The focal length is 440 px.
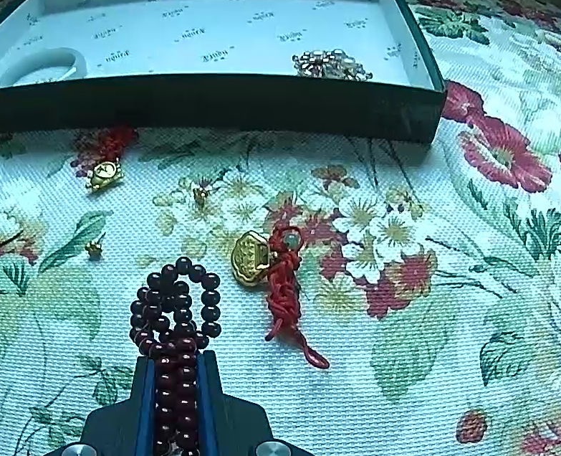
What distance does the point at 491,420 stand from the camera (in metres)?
0.142

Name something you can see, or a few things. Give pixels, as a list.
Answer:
- bead bracelet [175,333]

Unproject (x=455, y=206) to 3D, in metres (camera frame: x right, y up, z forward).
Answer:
(0.087, 0.012, 0.206)

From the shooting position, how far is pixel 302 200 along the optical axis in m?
0.203

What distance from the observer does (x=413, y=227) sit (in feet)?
0.644

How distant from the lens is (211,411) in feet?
0.297

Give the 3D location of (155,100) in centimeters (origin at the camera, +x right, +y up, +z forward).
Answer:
(-6.3, 6.8, 21.9)

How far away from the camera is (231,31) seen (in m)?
0.305

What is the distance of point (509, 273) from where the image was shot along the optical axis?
0.183m

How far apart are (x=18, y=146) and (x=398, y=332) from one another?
0.231 m

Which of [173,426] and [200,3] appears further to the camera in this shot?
[200,3]

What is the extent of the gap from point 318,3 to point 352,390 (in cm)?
31.1

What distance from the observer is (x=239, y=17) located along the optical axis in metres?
0.320

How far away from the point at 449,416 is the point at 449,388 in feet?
0.036

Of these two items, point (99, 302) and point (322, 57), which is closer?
point (99, 302)

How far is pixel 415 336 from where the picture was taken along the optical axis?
163mm

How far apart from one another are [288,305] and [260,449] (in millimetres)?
84

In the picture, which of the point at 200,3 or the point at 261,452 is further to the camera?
the point at 200,3
